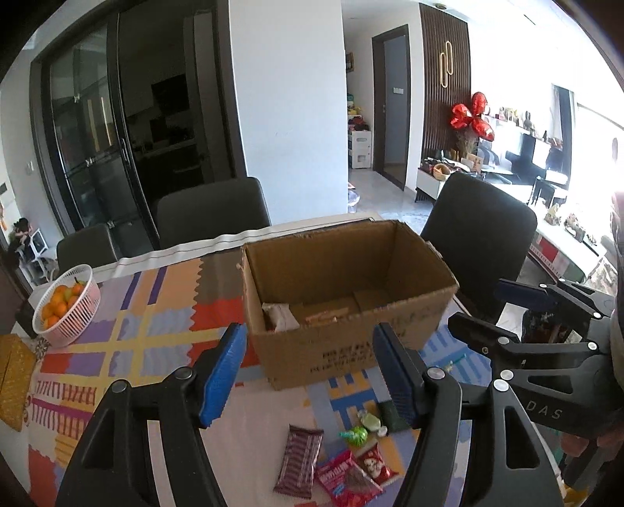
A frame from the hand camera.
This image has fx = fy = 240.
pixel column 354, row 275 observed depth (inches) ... 15.3
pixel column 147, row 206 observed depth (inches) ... 51.3
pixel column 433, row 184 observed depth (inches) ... 79.4
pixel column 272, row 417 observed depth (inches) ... 10.6
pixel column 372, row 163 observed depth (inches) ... 133.8
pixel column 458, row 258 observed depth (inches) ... 27.3
